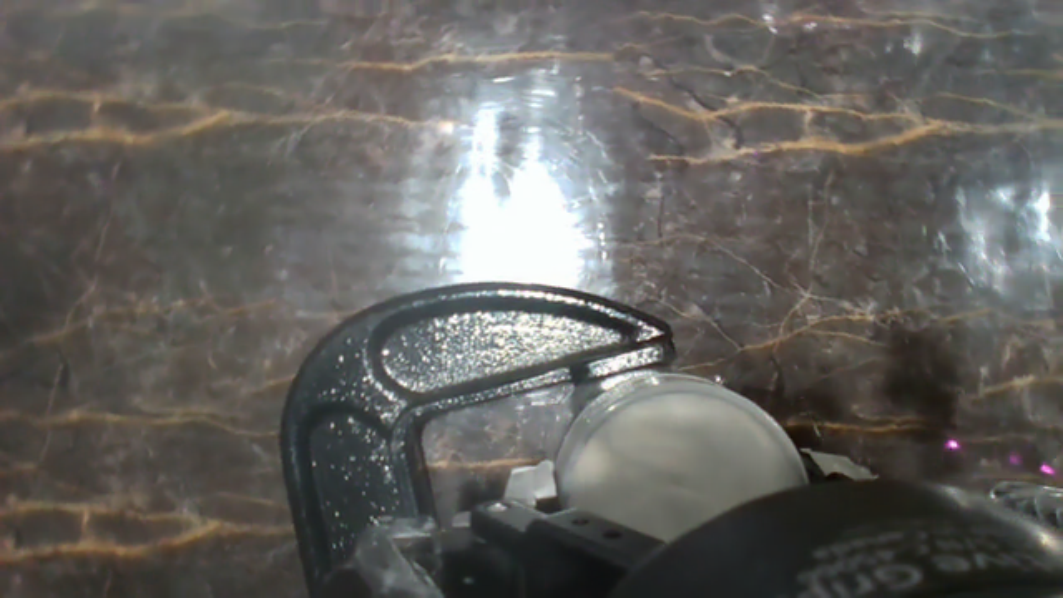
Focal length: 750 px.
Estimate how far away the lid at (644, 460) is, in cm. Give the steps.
True span ≈ 5.9 cm
Opposite edges: (562, 496), (762, 411)
Apparent span = √((762 - 562)² + (496 - 411)²) = 217 px
Distance = focal length · true span / apparent span = 750 · 5.9 / 217 = 20.4 cm
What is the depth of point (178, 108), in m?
0.275
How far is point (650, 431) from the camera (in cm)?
20.7
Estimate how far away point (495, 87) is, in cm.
27.4
